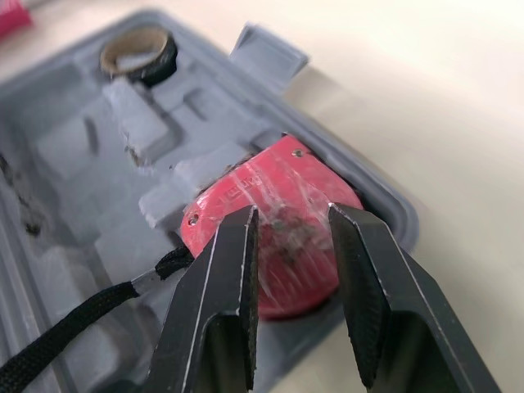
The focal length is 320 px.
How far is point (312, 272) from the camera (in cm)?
10.0
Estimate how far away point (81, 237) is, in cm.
12.7
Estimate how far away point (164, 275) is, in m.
0.114
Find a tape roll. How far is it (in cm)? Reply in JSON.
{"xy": [141, 55], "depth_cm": 18.1}
